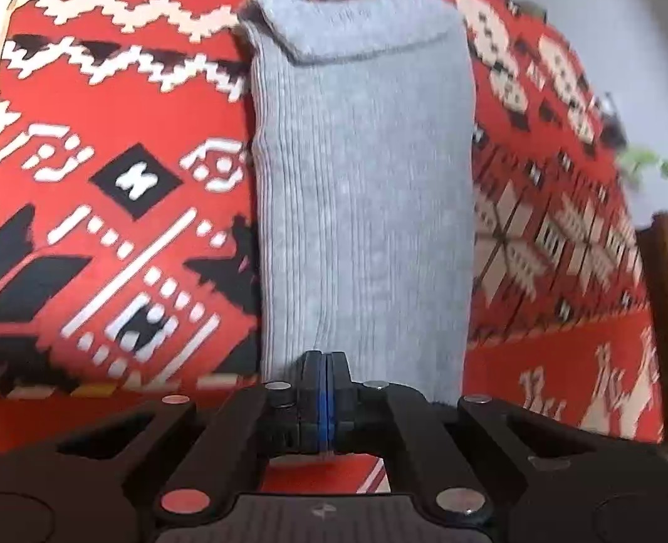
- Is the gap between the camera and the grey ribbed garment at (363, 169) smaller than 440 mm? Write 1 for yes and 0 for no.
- 1
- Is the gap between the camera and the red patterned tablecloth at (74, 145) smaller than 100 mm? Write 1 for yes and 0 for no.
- 0
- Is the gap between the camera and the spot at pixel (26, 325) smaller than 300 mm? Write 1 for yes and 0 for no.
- 1
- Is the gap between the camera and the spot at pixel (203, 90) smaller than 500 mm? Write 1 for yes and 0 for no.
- 1
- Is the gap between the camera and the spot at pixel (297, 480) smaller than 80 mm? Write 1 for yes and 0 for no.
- 0
